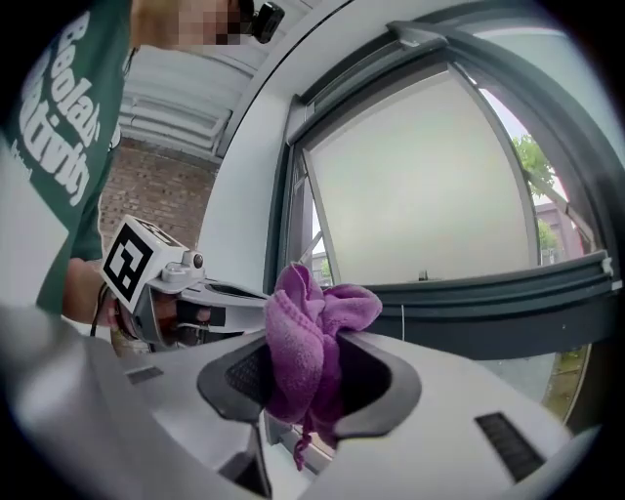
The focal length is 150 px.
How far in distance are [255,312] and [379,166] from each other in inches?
23.42

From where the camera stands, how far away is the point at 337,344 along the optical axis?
80 mm

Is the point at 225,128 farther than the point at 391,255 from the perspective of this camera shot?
Yes

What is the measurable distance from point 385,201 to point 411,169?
0.144 m

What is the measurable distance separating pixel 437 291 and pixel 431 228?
0.296 meters

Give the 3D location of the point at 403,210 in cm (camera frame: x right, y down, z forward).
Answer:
(30.7, -14.5, 43.7)

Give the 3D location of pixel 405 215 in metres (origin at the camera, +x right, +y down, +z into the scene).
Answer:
(0.312, -0.128, 0.435)

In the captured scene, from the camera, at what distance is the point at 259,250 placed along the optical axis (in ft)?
1.753

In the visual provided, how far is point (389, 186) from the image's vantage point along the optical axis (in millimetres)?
460

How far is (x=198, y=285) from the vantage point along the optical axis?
13.4 cm

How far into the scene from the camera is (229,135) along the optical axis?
1.164 m

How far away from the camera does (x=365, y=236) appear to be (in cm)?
54.6

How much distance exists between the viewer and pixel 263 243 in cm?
54.7

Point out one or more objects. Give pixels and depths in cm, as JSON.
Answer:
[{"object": "cloth", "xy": [307, 342], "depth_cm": 6.4}]

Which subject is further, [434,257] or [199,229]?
[199,229]

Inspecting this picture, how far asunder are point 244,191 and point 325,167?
391 mm

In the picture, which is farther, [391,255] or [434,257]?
[391,255]

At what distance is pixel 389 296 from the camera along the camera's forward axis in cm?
24.0
